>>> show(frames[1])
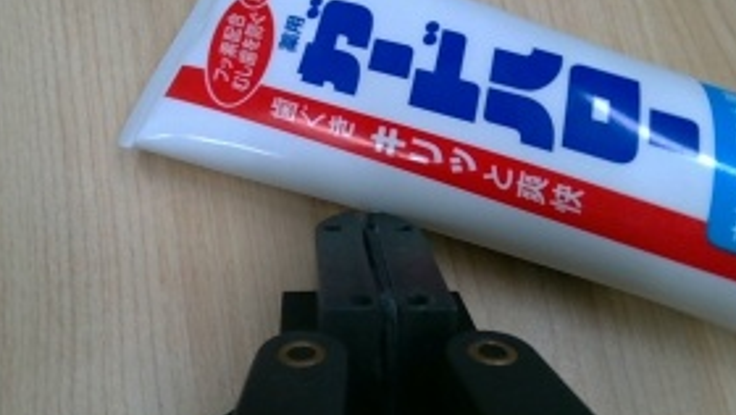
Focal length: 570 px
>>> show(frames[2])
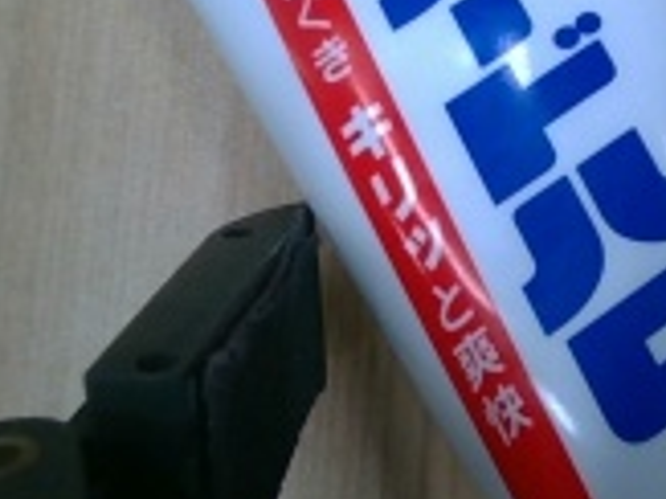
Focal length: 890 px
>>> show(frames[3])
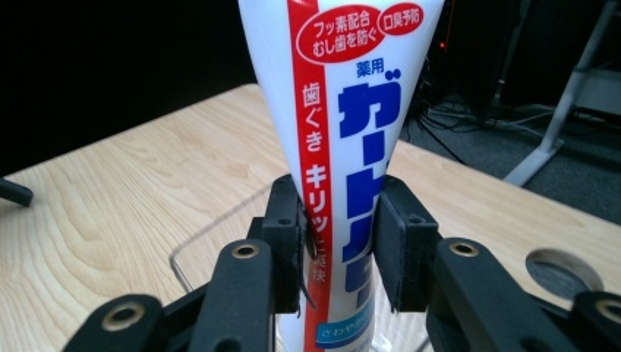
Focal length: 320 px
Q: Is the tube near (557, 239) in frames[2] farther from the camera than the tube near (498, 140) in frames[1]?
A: nope
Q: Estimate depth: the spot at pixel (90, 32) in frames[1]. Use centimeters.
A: about 11.8 cm
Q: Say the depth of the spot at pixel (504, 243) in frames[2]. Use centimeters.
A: about 7.7 cm
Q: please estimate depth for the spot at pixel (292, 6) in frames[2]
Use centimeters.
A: about 8.2 cm
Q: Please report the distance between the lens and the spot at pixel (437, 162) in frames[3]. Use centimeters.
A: about 37.0 cm
